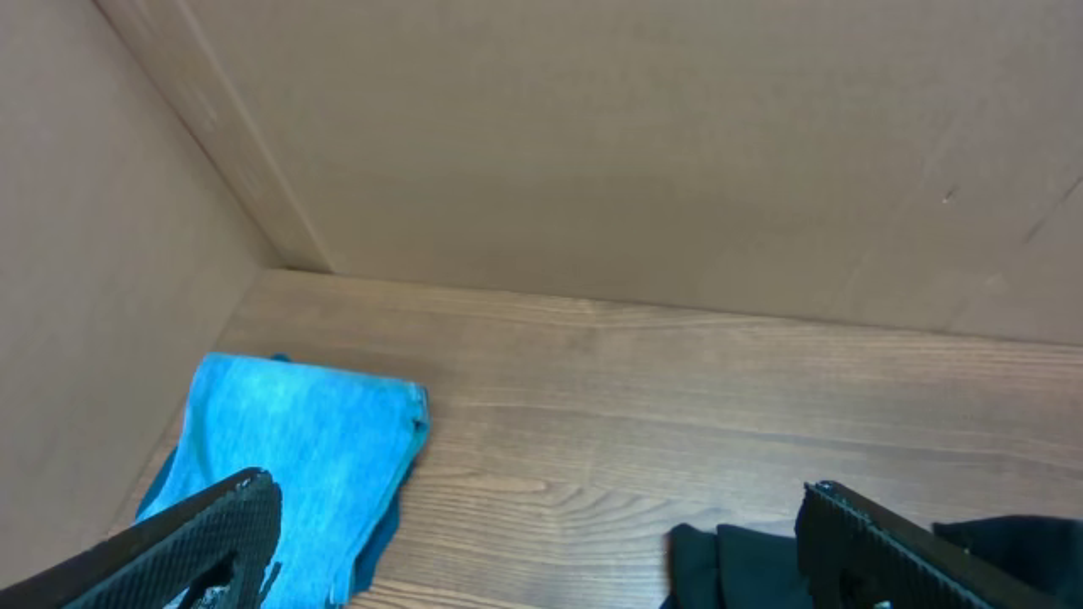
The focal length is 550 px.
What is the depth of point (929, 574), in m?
0.065
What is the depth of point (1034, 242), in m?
0.550
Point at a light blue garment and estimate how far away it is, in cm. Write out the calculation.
Location: (325, 425)
Endpoints: (183, 432), (383, 512)
Size in the image = √((383 − 183)² + (512 − 432)²) = 215 px
Actual size ≈ 21.6 cm
Distance from the camera = focal length × actual size ÷ size in the image = 550 × 21.6 ÷ 215 = 55.3 cm
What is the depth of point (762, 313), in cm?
71.4
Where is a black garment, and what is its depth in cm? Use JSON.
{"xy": [735, 564], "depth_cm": 52.3}
